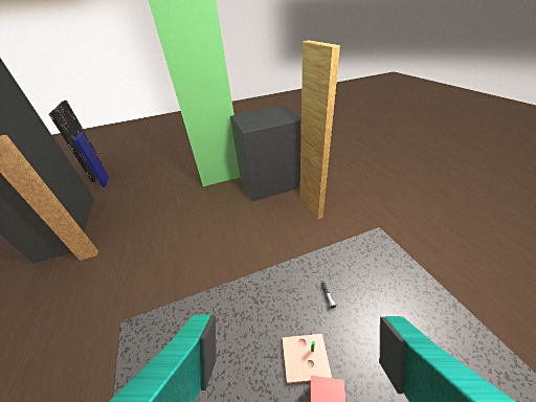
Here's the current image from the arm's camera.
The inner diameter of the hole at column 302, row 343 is 16 mm.
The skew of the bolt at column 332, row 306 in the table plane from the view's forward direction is 9 deg.
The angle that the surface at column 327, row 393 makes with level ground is 0 deg.
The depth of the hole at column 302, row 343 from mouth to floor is 6 mm.
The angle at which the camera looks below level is 39 deg.
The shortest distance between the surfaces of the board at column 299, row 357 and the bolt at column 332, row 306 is 58 mm.
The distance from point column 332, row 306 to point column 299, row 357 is 121 mm.
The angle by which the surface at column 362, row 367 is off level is 0 deg.
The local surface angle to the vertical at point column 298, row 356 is 90 deg.
